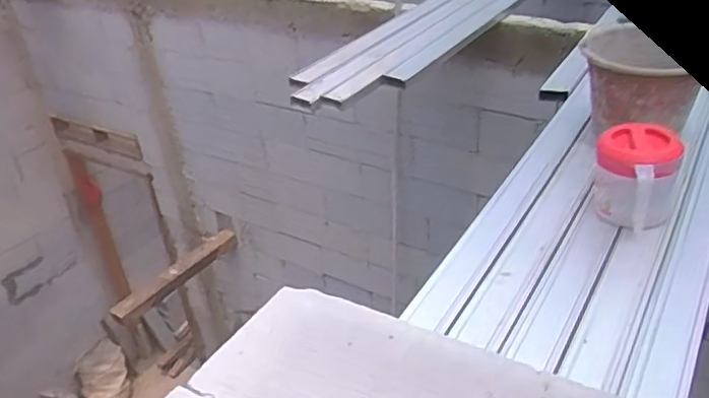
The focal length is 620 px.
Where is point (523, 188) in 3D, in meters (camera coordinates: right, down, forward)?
(0.331, -0.021, 1.215)

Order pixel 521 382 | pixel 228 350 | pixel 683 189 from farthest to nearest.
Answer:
pixel 683 189 → pixel 228 350 → pixel 521 382

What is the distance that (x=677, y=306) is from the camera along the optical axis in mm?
944

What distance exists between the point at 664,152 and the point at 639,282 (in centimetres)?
21.4

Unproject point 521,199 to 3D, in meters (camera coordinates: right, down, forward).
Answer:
(0.318, 0.001, 1.180)

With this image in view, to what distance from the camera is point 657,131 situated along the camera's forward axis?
107.4cm

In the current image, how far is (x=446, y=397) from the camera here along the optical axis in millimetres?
633

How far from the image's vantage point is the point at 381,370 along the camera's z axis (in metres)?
0.671

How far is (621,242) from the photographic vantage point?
105.2 cm

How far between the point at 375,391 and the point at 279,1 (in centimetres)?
242.8

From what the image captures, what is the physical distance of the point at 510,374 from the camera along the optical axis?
0.663m

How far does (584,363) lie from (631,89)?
2.109ft

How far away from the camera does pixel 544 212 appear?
1152mm

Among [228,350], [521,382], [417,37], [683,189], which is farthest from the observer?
[417,37]

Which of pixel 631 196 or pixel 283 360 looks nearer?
pixel 283 360

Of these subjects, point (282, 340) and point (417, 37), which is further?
point (417, 37)

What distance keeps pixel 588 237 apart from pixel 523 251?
0.121 m

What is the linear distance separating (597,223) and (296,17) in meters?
1.980

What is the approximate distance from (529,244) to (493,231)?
0.233ft

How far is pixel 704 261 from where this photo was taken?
1001 millimetres

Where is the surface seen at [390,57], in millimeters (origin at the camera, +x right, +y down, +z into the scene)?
(109, -429, 1876)
